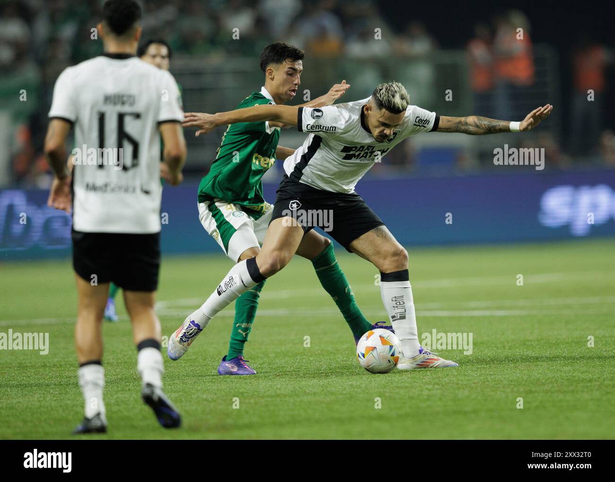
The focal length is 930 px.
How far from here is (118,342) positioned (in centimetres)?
888

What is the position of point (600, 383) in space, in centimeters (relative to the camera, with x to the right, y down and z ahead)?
(188, 91, 596)

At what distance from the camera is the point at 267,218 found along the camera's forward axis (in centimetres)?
784

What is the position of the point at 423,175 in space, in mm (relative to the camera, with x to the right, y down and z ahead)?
(2292, -1289, 18406)

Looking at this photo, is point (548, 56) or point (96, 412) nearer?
point (96, 412)

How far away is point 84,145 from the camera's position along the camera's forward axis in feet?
16.2

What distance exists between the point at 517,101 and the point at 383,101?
14.9 metres

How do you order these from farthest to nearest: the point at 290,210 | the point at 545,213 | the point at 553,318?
the point at 545,213 > the point at 553,318 > the point at 290,210

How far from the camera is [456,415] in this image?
510 cm

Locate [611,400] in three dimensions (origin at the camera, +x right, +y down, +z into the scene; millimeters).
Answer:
(1778, 931, 5434)

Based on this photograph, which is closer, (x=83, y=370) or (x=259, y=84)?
(x=83, y=370)

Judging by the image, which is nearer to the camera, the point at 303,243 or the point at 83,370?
the point at 83,370

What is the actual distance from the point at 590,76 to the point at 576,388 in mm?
18093

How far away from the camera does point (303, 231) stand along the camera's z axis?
7016mm

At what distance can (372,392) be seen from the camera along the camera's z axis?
233 inches

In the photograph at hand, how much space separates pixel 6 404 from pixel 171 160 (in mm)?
2097

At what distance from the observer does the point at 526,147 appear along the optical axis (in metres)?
20.5

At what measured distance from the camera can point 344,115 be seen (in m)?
6.75

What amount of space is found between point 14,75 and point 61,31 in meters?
1.50

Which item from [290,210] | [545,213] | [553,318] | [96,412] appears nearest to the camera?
[96,412]

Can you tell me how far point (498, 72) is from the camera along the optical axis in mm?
20875

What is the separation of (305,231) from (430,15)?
1842 cm
